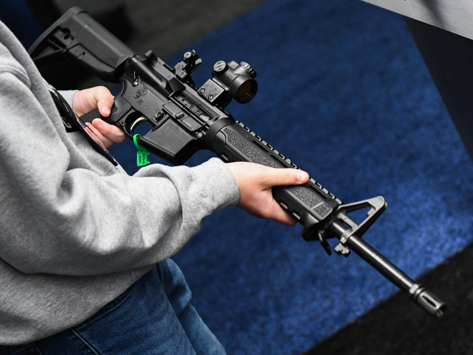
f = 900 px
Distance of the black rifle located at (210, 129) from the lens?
147.4 centimetres
